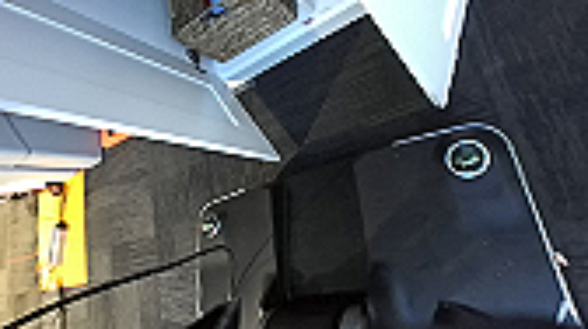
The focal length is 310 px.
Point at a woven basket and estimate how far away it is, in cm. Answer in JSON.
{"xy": [232, 22], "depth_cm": 84.3}
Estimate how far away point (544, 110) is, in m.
0.614
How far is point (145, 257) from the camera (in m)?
1.283
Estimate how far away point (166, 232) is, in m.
1.225
